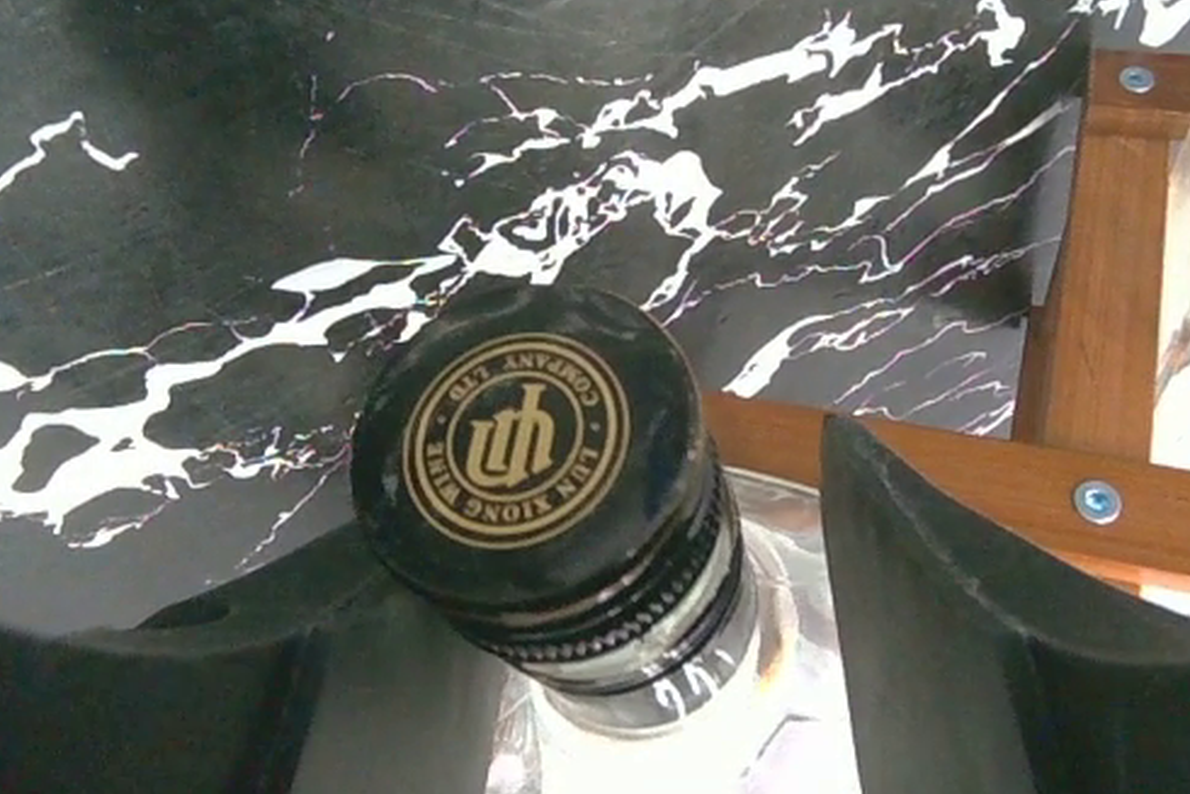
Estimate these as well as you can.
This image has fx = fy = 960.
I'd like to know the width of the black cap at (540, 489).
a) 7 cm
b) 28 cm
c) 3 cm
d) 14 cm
c
